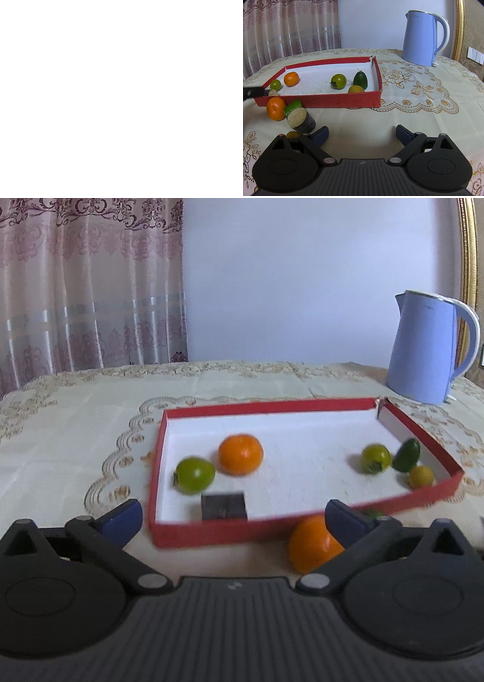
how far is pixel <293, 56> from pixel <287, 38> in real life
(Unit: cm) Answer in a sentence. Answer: A straight line from pixel <287, 38> to pixel <293, 56> would be 41.8 cm long.
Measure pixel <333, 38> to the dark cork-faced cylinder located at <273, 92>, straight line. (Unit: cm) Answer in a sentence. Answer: The distance of pixel <333, 38> from the dark cork-faced cylinder located at <273, 92> is about 124.0 cm.
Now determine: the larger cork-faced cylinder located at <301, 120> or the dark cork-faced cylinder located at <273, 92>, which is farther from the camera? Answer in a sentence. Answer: Of the larger cork-faced cylinder located at <301, 120> and the dark cork-faced cylinder located at <273, 92>, the one sitting further away is the dark cork-faced cylinder.
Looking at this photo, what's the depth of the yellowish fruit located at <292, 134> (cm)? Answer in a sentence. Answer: In camera coordinates, the yellowish fruit located at <292, 134> has a depth of 12.0 cm.
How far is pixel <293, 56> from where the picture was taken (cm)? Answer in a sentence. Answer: From the viewpoint of this photo, pixel <293, 56> is 58.4 cm away.
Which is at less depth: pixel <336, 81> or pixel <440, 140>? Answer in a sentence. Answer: Of pixel <336, 81> and pixel <440, 140>, the camera is closer to pixel <440, 140>.
